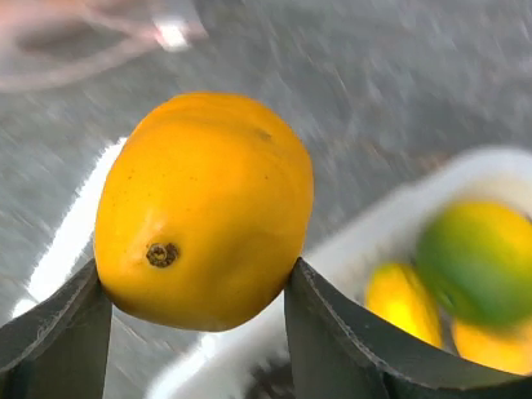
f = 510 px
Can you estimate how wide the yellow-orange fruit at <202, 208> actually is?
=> roughly 5.4 cm
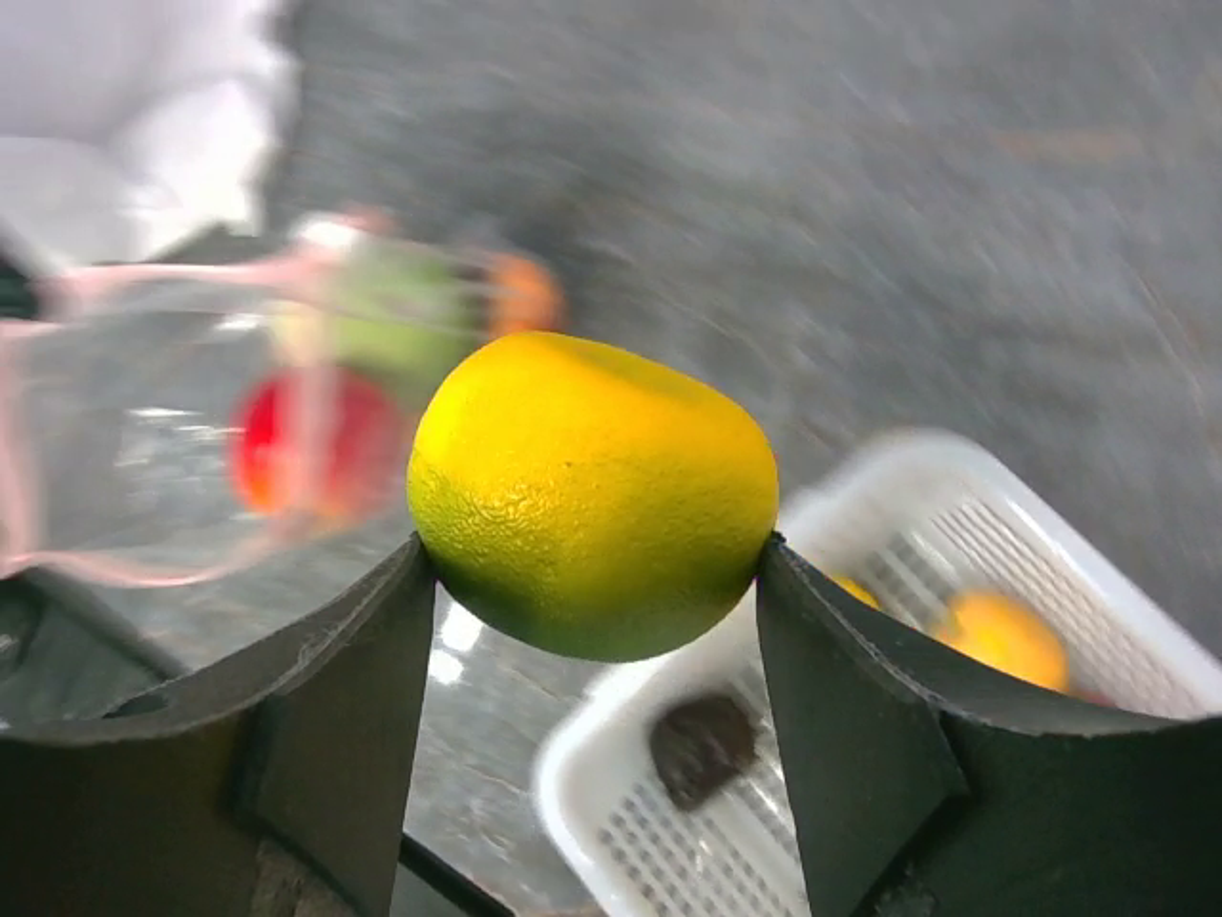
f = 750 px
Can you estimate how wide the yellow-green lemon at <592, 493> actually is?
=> roughly 6.6 cm
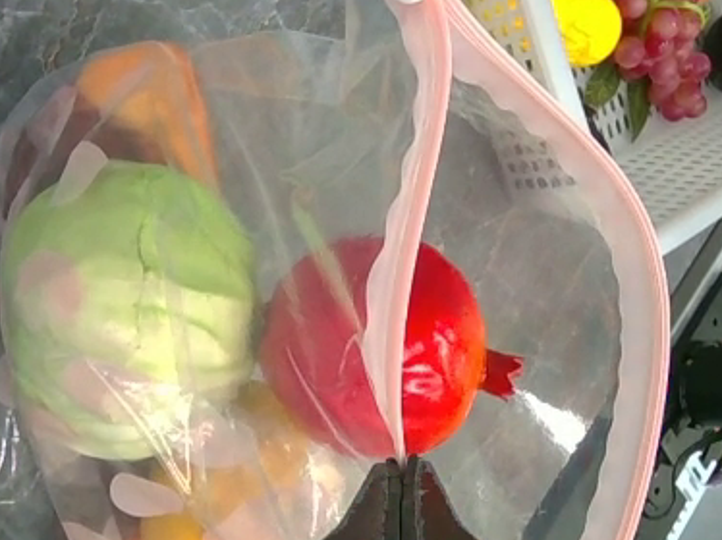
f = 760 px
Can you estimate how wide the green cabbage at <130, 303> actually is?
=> roughly 9.0 cm
